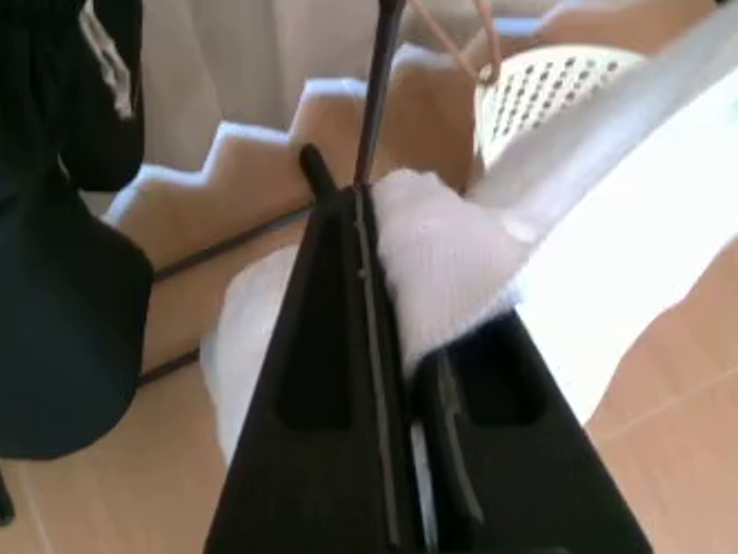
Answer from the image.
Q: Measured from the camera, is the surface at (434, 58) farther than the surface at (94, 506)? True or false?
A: true
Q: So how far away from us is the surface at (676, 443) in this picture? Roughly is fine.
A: The camera is 1.4 m from the surface at (676, 443).
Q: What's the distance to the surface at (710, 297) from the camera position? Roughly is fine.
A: Somewhere near 1.4 m.
